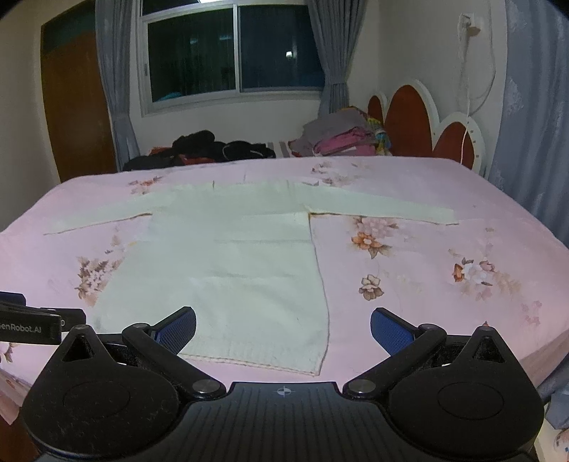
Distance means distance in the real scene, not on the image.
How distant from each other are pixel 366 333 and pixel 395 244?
0.784 ft

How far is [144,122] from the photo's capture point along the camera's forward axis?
2034 millimetres

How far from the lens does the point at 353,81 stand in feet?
6.604

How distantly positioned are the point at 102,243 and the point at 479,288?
2.657ft

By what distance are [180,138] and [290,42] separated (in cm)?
129.1

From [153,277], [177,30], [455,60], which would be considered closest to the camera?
[153,277]

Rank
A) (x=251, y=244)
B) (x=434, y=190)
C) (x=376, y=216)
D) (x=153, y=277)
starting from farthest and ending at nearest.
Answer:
1. (x=434, y=190)
2. (x=376, y=216)
3. (x=251, y=244)
4. (x=153, y=277)

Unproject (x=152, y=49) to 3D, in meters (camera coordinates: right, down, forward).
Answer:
(-1.164, -1.772, 1.696)

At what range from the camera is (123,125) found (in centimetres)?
189.3

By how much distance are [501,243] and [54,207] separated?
1383mm

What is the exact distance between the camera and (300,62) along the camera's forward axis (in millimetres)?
1953

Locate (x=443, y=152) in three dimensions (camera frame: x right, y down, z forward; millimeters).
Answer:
(894, -508, 1197)

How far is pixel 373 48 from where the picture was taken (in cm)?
182.5

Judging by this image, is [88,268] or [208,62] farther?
[208,62]

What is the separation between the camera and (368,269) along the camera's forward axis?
44.9cm

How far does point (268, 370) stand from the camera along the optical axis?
0.296m

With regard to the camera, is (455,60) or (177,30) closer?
(455,60)

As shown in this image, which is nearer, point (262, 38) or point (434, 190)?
point (434, 190)

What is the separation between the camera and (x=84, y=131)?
190.9cm

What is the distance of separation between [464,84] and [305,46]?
4.884 ft

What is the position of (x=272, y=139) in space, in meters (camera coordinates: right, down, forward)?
(-0.077, -0.965, 2.297)

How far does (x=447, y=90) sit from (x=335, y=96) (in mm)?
1137

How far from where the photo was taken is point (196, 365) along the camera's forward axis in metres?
0.299
